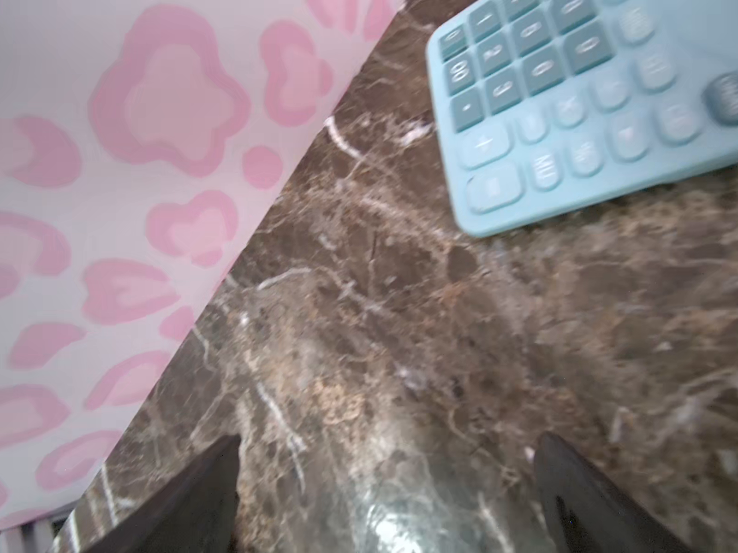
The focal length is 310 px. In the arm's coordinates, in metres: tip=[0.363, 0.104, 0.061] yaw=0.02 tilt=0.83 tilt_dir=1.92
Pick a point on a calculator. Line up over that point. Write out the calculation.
Calculator: pixel (601, 120)
Going straight down, the gripper lands at: (423, 428)
Error right in the picture ≈ 0.081 m
Error up in the picture ≈ 0.107 m
Picture right, in the arm's axes = (cos(yaw), sin(yaw)) = (cos(0.02), sin(0.02)) = (1.000, 0.020)
Picture up, in the arm's axes = (-sin(yaw), cos(yaw)) = (-0.020, 1.000)
Move = error right · picture right + error up · picture up = 0.081 · (1.000, 0.020) + 0.107 · (-0.020, 1.000) = (0.079, 0.109) m
Goal = tip + move = (0.363, 0.104) + (0.079, 0.109) = (0.442, 0.213) m
Distance to move = √(0.079² + 0.109²) = 0.135 m
Lined up before the move (within 0.02 m)? 0.135 ≥ 0.02, so no
